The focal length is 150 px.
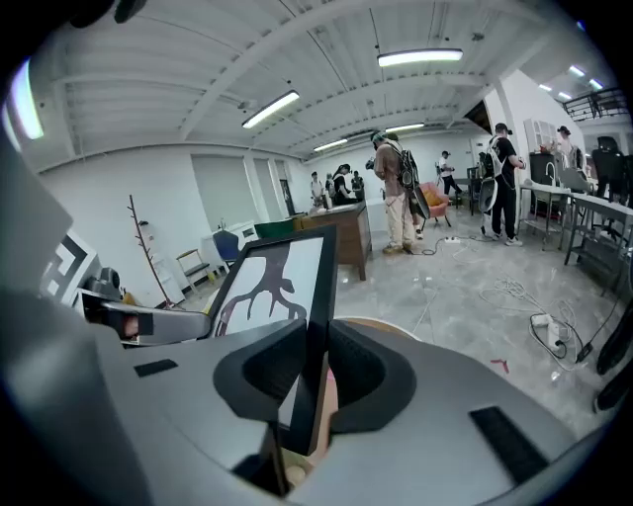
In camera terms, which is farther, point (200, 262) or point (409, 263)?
point (200, 262)

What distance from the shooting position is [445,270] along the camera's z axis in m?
1.24

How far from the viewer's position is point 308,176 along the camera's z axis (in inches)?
222.46

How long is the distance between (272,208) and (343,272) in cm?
349.0

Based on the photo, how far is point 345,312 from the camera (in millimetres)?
1143

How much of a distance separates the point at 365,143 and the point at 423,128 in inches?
78.29

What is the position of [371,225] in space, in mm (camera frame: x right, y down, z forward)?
(1096, -461, 3005)

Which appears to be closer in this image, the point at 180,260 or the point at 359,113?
the point at 180,260

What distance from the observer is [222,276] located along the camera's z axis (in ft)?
8.28

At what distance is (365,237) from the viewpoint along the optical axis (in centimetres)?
162.6

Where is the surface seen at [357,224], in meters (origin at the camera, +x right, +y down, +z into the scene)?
(0.349, -0.208, 1.314)

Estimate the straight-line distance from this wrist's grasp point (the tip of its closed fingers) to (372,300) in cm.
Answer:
124.1

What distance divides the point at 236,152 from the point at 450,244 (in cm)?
474.1

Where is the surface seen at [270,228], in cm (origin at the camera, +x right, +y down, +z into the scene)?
(-112.4, -44.6, 337.3)

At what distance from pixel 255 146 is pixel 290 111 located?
1.46 meters

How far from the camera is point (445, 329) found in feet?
2.37

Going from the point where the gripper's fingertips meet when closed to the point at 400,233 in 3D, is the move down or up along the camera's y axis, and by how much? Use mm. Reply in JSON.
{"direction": "up", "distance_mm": 234}

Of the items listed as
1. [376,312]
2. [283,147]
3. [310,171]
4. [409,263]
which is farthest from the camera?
[310,171]

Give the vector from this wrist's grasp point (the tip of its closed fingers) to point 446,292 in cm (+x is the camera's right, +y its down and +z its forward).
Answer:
(107.7, 31.8, 89.6)

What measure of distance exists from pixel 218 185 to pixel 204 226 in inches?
40.92

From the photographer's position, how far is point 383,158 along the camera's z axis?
149.6 centimetres

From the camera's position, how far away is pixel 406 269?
146.7 centimetres

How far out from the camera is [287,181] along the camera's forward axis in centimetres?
502.1

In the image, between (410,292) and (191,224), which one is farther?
(191,224)

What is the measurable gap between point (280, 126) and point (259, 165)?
1320mm

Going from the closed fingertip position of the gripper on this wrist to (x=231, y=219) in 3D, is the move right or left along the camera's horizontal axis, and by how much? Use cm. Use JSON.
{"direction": "left", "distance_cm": 203.3}

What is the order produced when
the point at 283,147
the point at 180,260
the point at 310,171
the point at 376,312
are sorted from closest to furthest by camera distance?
1. the point at 376,312
2. the point at 180,260
3. the point at 283,147
4. the point at 310,171
